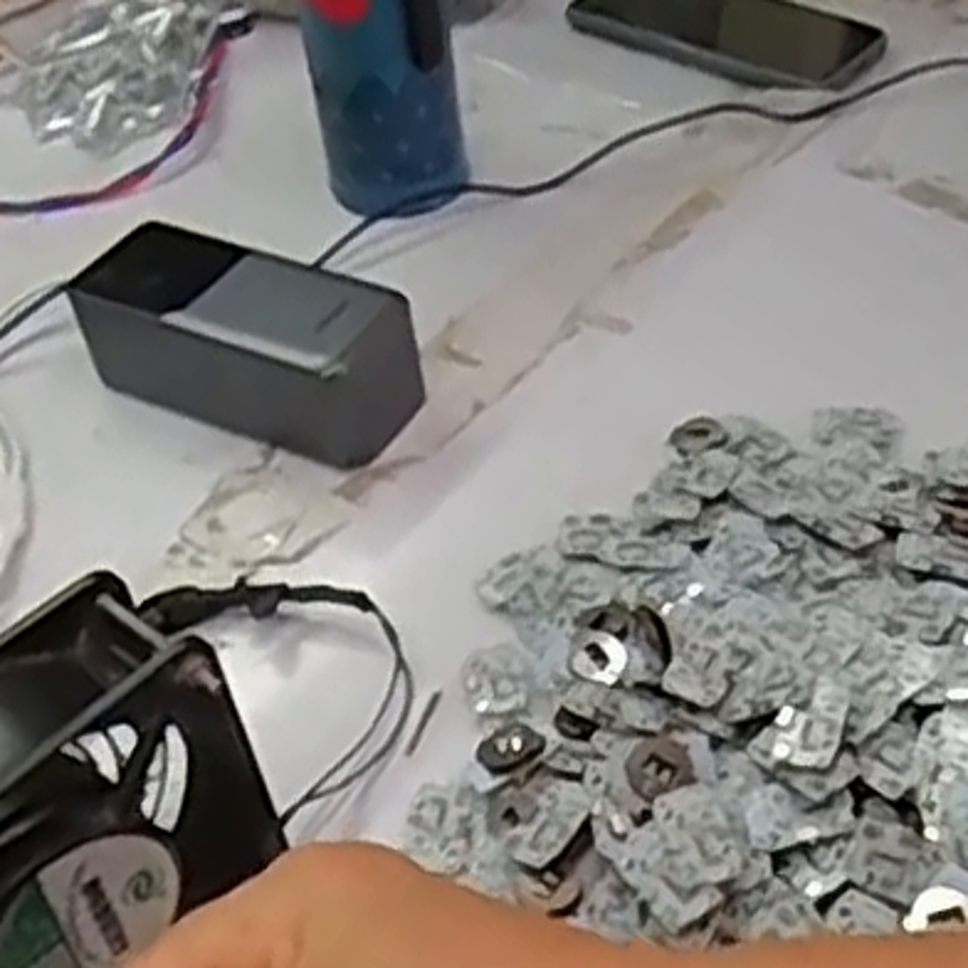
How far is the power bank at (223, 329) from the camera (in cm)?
55.9
